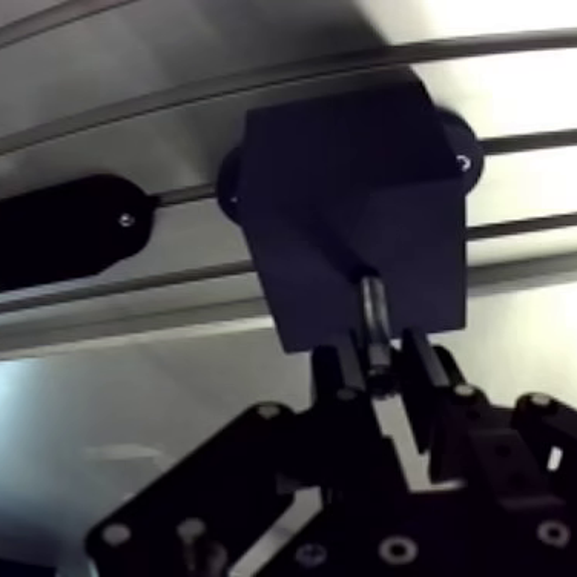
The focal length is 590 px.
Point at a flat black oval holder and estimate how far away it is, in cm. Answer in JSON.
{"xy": [57, 230], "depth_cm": 26.4}
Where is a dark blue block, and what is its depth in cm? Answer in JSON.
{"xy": [352, 215], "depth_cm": 19.0}
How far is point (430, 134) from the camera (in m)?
0.197
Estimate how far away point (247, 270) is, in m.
0.308
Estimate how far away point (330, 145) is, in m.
0.205
